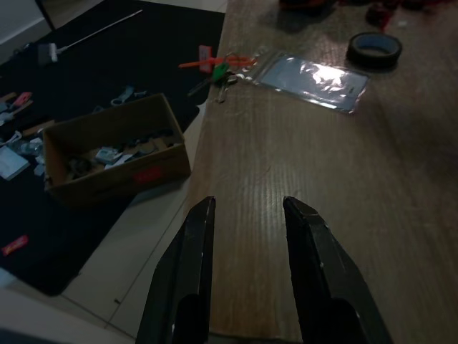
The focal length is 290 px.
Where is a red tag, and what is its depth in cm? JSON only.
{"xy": [147, 175], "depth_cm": 95.5}
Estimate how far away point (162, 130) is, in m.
1.129
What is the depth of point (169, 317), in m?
0.062
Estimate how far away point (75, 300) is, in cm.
81.2
